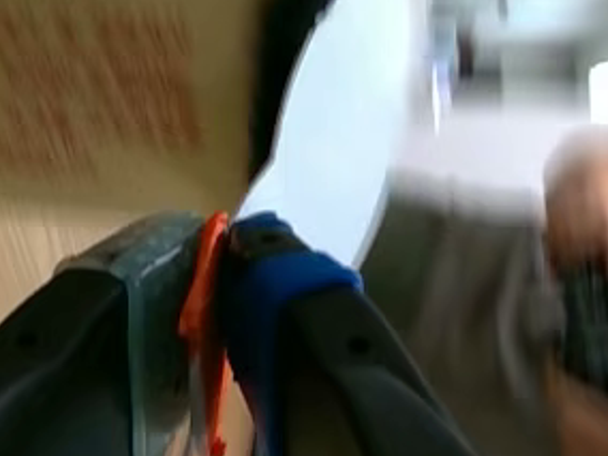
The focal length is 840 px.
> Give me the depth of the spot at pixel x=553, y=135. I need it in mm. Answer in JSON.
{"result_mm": 2380}
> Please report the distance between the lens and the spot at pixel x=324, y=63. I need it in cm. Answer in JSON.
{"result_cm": 14.3}
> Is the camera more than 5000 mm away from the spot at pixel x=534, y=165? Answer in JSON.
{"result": false}
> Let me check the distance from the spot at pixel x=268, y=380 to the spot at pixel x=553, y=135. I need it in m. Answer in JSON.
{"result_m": 2.405}
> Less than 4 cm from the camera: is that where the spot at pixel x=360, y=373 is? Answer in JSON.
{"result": false}
